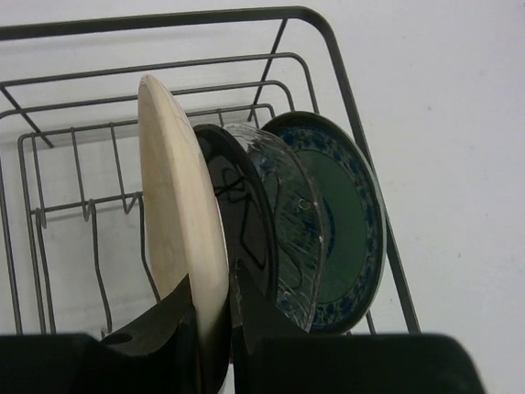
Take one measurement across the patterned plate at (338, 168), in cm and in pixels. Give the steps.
True size ≈ 12.3 cm
Edge pixels: (310, 112), (360, 318)
Size in the image = √((360 - 310)² + (318 - 112)²) = 212 px
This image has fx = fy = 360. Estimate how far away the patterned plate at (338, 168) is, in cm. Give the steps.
Depth = focal length × true size / size in the image = 360 × 12.3 / 212 = 20.9 cm
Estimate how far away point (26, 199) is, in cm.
29.2
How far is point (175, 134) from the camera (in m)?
0.124
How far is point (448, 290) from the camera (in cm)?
34.0
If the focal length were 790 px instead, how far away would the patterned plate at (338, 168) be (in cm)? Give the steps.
Depth = focal length × true size / size in the image = 790 × 12.3 / 212 = 45.8 cm
